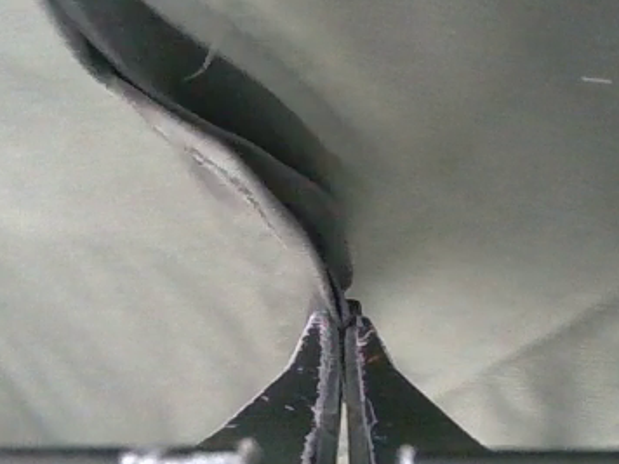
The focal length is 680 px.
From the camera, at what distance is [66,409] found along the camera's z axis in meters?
0.33

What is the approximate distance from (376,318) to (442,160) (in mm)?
51

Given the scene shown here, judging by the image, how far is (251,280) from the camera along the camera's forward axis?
191 millimetres

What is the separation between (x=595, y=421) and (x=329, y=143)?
0.292 ft

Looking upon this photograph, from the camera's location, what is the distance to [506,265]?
143 millimetres

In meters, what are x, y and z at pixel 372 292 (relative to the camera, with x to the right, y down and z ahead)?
(0.016, 0.015, 0.167)

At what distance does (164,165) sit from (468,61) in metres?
0.09

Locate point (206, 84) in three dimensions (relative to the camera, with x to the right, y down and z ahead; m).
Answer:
(-0.023, -0.033, 0.157)

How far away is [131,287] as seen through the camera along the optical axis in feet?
0.76

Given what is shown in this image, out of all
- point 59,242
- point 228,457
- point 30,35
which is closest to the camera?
point 228,457

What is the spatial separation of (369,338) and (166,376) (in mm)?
146

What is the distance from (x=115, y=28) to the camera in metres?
0.16

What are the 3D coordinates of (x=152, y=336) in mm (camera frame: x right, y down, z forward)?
(-55, 37, 242)

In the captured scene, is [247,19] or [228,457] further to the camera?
[247,19]

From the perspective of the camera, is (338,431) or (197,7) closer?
(338,431)

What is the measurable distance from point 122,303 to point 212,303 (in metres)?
0.05

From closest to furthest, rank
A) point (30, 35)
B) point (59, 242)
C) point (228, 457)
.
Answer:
point (228, 457)
point (30, 35)
point (59, 242)

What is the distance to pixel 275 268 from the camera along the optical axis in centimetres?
18.1

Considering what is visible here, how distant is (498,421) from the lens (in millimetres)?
172

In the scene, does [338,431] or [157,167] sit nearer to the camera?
[338,431]

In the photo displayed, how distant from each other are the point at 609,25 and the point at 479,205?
0.147ft

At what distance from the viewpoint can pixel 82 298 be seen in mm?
254

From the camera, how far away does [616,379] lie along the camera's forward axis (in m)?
0.14
